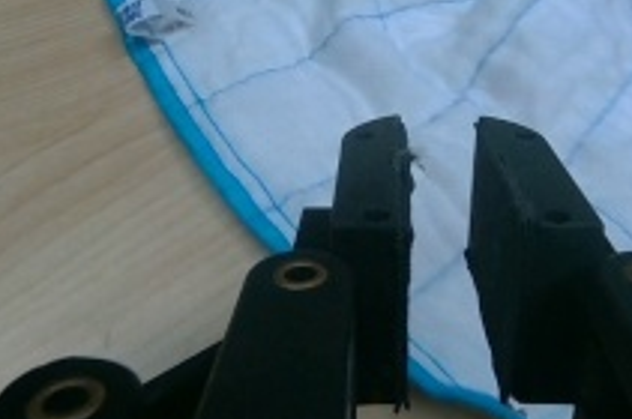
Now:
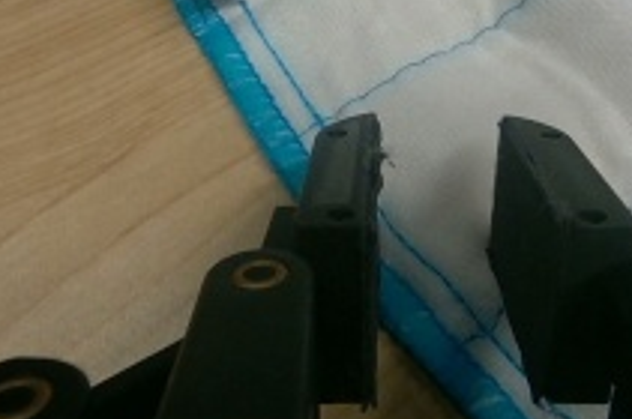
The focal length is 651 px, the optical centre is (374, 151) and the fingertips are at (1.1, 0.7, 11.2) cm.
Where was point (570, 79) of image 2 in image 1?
[345, 88]
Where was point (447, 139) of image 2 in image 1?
[271, 116]
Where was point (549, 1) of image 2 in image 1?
[342, 43]
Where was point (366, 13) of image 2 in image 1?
[233, 47]
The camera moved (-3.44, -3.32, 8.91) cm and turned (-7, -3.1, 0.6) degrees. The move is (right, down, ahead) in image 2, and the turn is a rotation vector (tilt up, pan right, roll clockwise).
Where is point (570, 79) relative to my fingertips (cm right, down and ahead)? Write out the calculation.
Match in image 1: (345, 88)
Lens distortion: small
Without the rotation = (345, 88) rotated by (7, 3.1, -0.6) degrees = (379, 7)
Disparity in x = 379 − 570 = -191 px
Pixels from centre = 379 − 374 = 5 px
Depth = (focal length × move right − pixels from centre × move ahead) / disparity = (651 × (-3.44) − 5 × 8.91) / (-191) = (-2239.44 − 44.55) / (-191) = -2283.99 / (-191) = 12.0 cm
Right of the camera = (x − centre x) × depth / focal length = (570 − 374) × 12.0 / 651 = 3.6 cm
Down from the camera = (y − centre y) × depth / focal length = (79 − 151) × 12.0 / 651 = -1.3 cm
From the fingertips = (right, down, depth) − fingertips = (3.6, -1.3, 12.0) − (1.1, 0.7, 11.2) = (2.5, -2.0, 0.8) cm
Would the fingertips close on that exact spot? maybe
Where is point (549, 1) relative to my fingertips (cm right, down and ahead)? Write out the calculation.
Match in image 1: (342, 43)
Lens distortion: small
Without the rotation = (342, 43) rotated by (7, 3.1, -0.6) degrees = (375, -40)
Disparity in x = 375 − 549 = -174 px
Pixels from centre = 375 − 374 = 1 px
Depth = (focal length × move right − pixels from centre × move ahead) / disparity = (651 × (-3.44) − 1 × 8.91) / (-174) = (-2239.44 − 8.91) / (-174) = -2248.35 / (-174) = 12.9 cm
Right of the camera = (x − centre x) × depth / focal length = (549 − 374) × 12.9 / 651 = 3.5 cm
Down from the camera = (y − centre y) × depth / focal length = (1 − 151) × 12.9 / 651 = -3.0 cm
From the fingertips = (right, down, depth) − fingertips = (3.5, -3.0, 12.9) − (1.1, 0.7, 11.2) = (2.4, -3.7, 1.7) cm
Would the fingertips close on that exact spot? no
